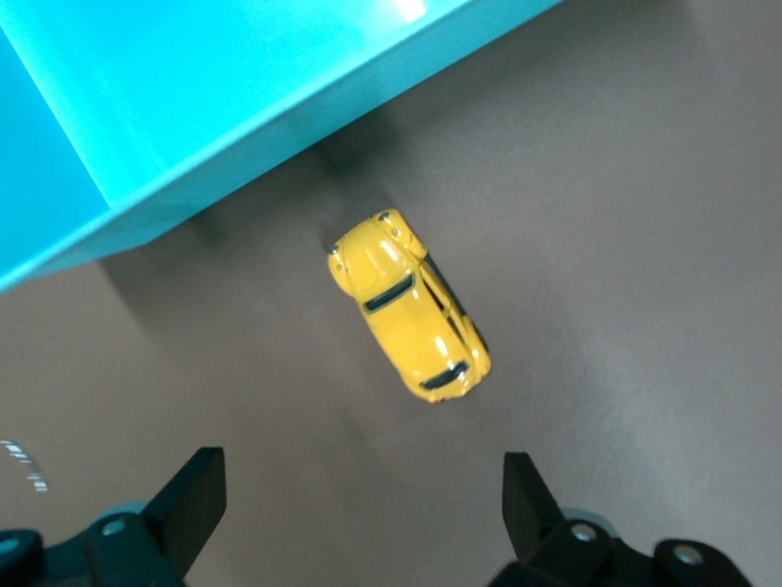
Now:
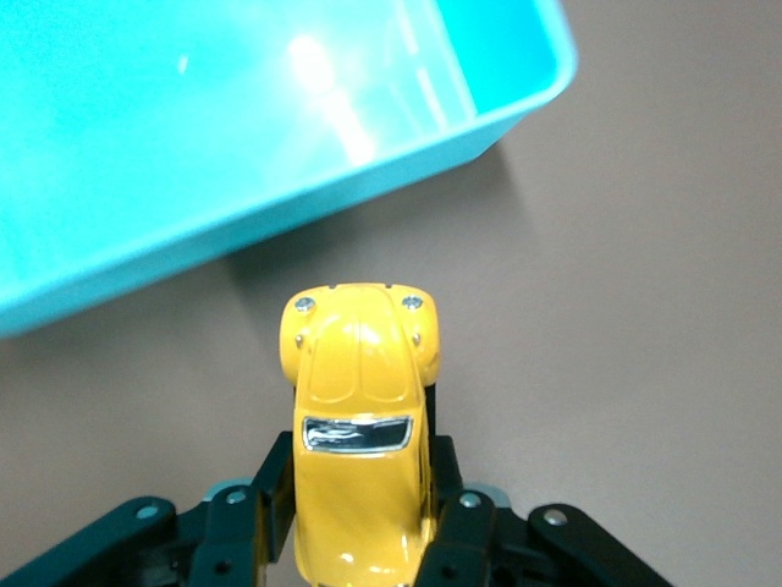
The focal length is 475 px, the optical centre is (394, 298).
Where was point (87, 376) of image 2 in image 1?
[215, 277]
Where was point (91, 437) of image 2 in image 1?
[229, 337]
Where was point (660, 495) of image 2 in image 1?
out of view
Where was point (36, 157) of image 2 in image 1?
[123, 48]
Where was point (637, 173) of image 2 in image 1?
out of view
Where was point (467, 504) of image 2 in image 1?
on the gripper
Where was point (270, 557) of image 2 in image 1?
on the gripper
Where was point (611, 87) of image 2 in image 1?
out of view
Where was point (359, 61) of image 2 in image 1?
out of view
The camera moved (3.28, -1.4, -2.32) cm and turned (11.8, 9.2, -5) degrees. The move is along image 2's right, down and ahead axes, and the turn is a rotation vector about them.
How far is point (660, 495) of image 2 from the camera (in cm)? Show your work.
Match in image 1: out of view, so can't triangulate
Depth by eye ~ 28.4 cm
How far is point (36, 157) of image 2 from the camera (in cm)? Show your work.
Match in image 1: (123, 48)
Lens distortion: small
Corrected for the turn = (123, 48) rotated by (-11.8, -9.2, 5) degrees = (63, 118)
Parallax in y = 118 - 157 = -39 px
Pixels from centre = 118 - 298 = -180 px
Depth = (focal length * move down - pixels from centre * move ahead) / parallax = (475 * (-1.4) - (-180) * (-2.32)) / (-39) = (-665 - 417.6) / (-39) = -1082.6 / (-39) = 27.8 cm
